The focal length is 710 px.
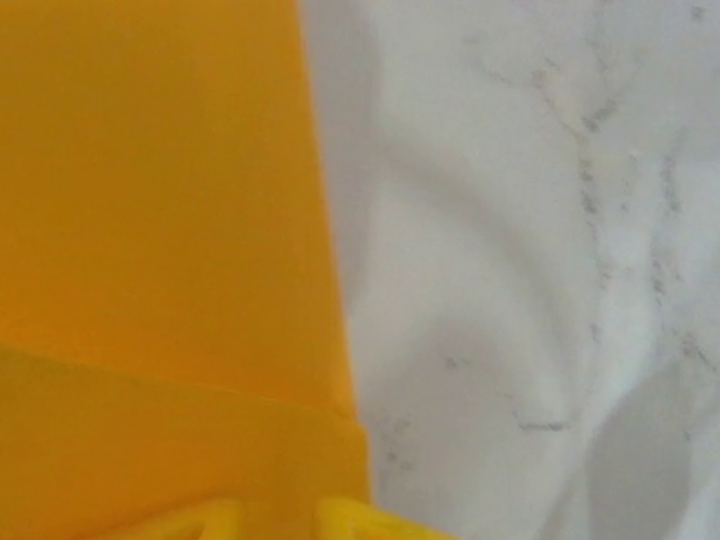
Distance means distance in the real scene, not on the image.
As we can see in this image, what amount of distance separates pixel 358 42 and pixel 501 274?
52 millimetres

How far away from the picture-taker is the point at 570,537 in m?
0.170

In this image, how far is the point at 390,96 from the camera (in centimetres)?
10.5

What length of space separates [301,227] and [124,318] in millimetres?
28

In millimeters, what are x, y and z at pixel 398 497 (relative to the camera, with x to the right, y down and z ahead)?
(6, 39, 122)

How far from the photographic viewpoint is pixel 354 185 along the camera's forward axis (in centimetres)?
10.3

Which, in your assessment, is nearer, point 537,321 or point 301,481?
point 301,481

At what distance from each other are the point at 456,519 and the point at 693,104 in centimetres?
10.8

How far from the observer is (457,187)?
11.9 cm

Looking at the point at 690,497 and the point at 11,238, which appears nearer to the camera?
the point at 11,238

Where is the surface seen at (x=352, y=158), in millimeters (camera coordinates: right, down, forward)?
(-1, -16, 102)

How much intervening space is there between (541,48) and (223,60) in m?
0.066

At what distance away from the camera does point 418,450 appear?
0.124 m

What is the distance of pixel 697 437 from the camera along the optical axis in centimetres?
21.4

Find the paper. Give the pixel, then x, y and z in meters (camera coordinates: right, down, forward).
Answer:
[22, 207], at (-0.034, -0.006, 0.068)

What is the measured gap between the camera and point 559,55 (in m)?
0.132

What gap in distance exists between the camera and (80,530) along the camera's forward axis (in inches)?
2.98

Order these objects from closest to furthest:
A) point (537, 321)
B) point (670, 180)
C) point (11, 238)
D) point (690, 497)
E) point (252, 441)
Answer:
point (11, 238)
point (252, 441)
point (537, 321)
point (670, 180)
point (690, 497)
